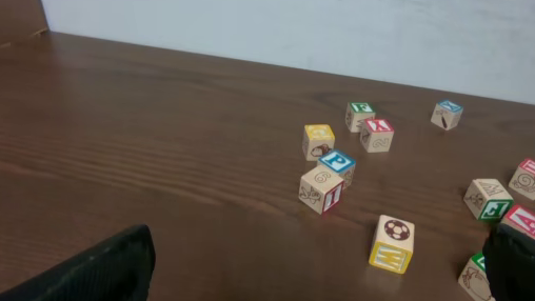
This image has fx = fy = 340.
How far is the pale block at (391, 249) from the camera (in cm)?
27.3
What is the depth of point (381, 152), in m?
0.427
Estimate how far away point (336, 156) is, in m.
0.358
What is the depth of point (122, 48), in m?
0.604
